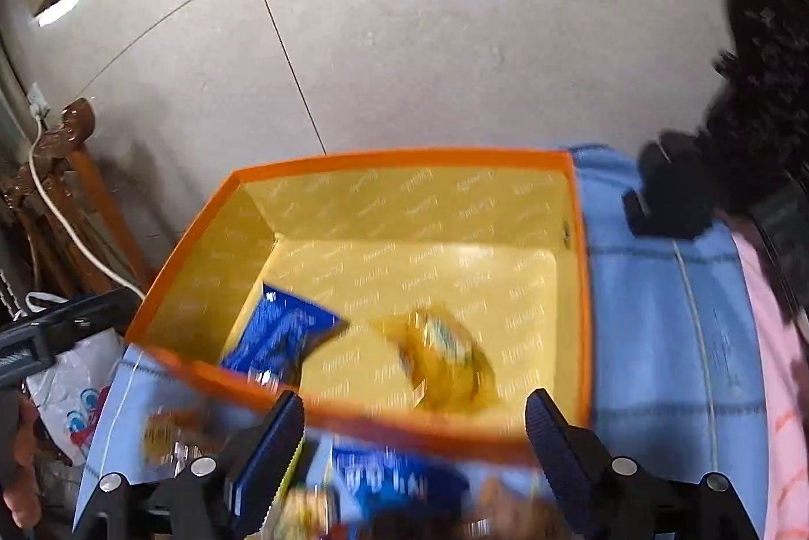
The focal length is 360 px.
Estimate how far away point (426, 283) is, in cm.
34.4
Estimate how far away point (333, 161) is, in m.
0.308
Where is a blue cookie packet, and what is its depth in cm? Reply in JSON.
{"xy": [287, 325], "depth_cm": 30.3}
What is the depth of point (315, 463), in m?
0.261
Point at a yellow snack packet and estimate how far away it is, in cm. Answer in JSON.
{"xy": [451, 375], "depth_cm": 25.0}
